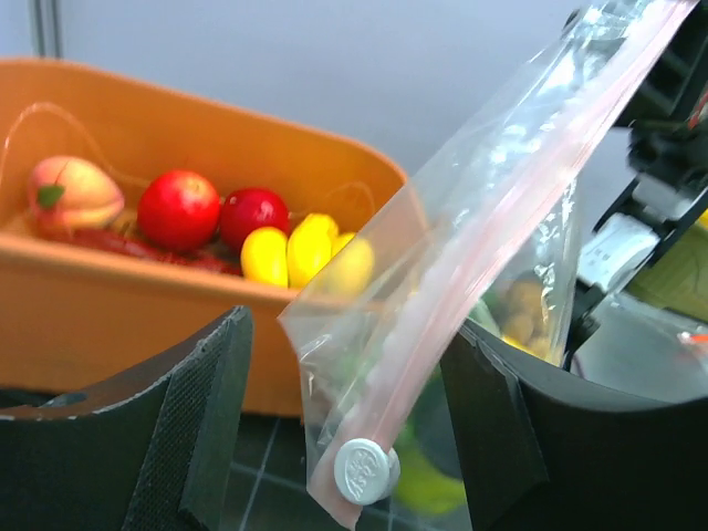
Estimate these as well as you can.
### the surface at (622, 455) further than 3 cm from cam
Yep.

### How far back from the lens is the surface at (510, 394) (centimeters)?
8.3

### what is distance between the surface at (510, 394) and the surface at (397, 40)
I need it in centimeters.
63.5

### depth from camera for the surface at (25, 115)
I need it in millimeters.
392

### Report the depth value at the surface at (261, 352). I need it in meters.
0.291

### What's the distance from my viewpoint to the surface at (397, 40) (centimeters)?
61.4

